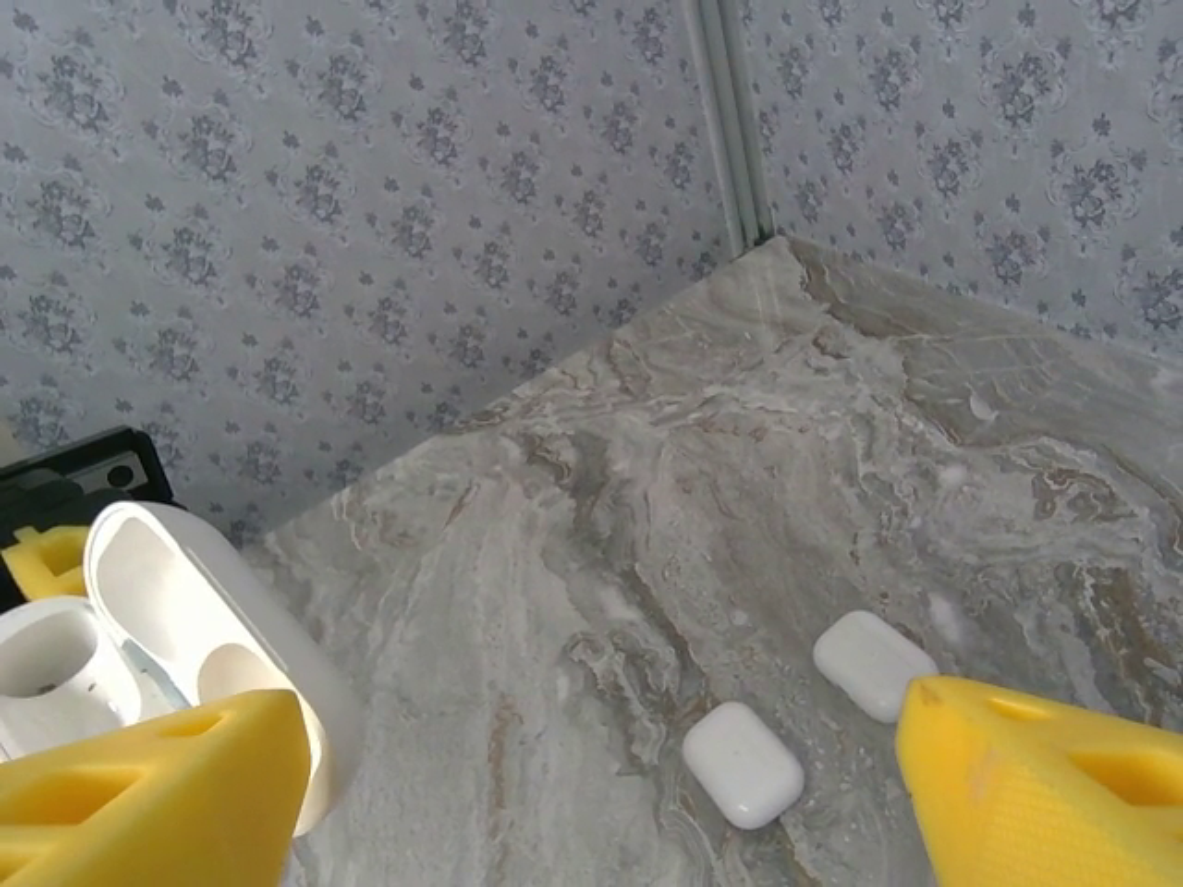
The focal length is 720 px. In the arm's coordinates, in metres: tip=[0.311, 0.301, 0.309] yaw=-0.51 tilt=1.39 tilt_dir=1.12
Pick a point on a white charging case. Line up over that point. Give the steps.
White charging case: pixel (170, 586)
Spot straight below the gripper: below the image
Gap right in the image ~ -0.066 m
Gap up in the image ~ 0.022 m
Image right, in the arm's axes = (cos(yaw), sin(yaw)) = (cos(-0.51), sin(-0.51)) = (0.873, -0.488)
Image up, in the arm's axes = (-sin(yaw), cos(yaw)) = (0.488, 0.873)
Move = gap right * image right + gap up * image up = -0.066 * (0.873, -0.488) + 0.022 * (0.488, 0.873) = (-0.047, 0.051) m
New position = tip + move = (0.311, 0.301) + (-0.047, 0.051) = (0.264, 0.352) m
Distance to move = sqrt((-0.047)**2 + 0.051**2) = 0.069 m
Already lined up (within 0.02 m)? 0.069 >= 0.02, so no
